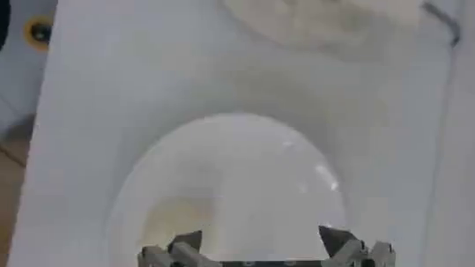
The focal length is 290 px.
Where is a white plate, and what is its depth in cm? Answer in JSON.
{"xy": [233, 178], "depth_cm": 37.2}
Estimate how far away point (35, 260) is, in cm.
30.7
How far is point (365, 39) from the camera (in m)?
0.44
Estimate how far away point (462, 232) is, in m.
0.44
